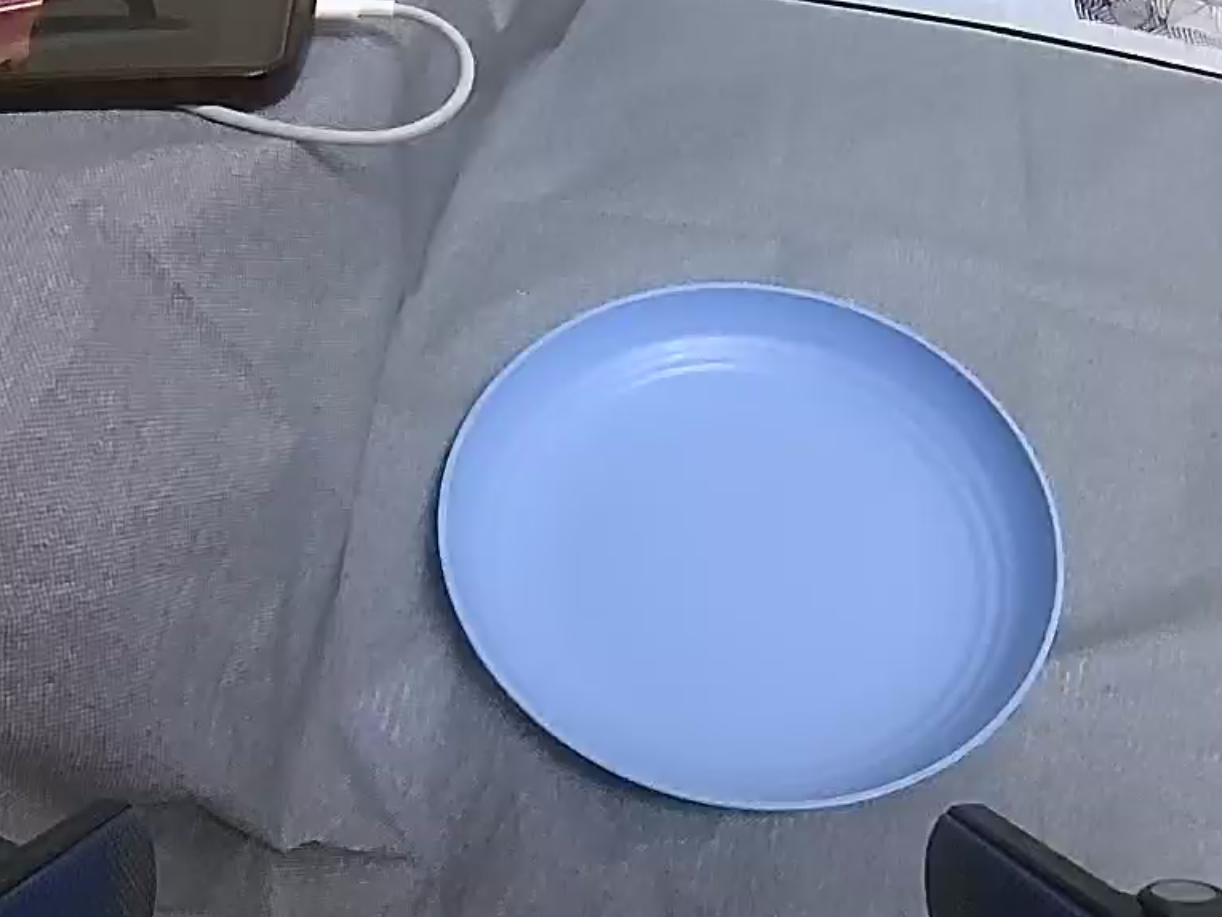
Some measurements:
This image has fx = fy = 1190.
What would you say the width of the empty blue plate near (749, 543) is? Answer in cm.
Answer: about 19.7 cm
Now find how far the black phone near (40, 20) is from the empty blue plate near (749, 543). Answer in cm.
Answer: about 26.7 cm
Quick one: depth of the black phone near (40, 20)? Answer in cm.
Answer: about 28.4 cm
